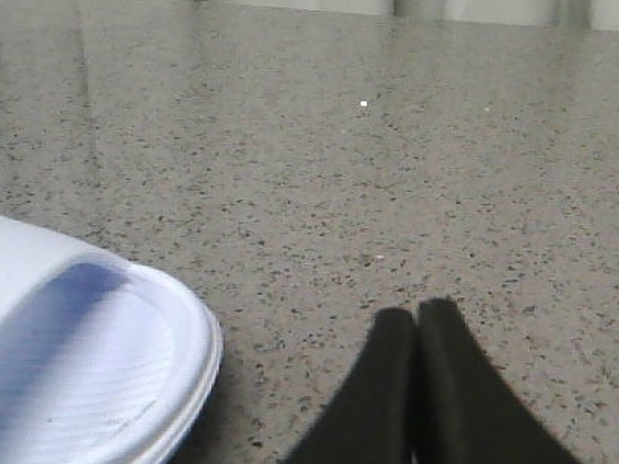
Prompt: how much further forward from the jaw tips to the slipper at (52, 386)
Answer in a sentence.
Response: It's 5.9 cm.

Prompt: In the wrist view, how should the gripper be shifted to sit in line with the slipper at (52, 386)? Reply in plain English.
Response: 9.2 cm left and 4.9 cm down to line up with the slipper at (52, 386).

